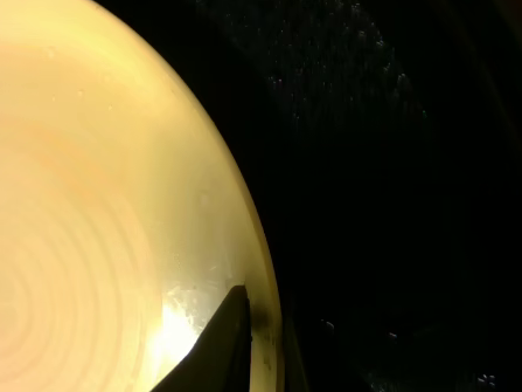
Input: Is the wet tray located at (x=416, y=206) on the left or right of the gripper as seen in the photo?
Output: Confirmed: right.
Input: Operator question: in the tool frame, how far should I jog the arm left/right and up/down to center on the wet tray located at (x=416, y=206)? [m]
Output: Move 0.039m right and 0.026m up.
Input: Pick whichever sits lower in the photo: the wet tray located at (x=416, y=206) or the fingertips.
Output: In the photo, the fingertips appear lower than the wet tray located at (x=416, y=206).
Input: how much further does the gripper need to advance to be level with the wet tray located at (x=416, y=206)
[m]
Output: 0.011m from the fingertips.
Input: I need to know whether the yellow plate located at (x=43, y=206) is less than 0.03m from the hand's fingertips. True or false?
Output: false
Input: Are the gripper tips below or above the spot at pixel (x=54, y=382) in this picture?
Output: In the picture, the gripper tips are above the spot at pixel (x=54, y=382).
